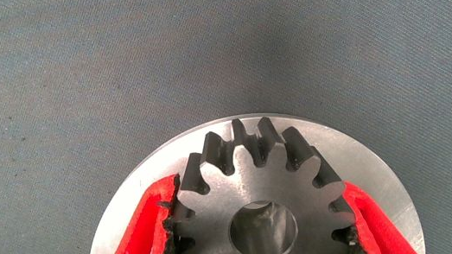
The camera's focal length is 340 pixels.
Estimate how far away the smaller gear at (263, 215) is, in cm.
7.8
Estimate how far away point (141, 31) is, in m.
0.127
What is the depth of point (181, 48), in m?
0.129
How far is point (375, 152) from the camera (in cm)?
14.2
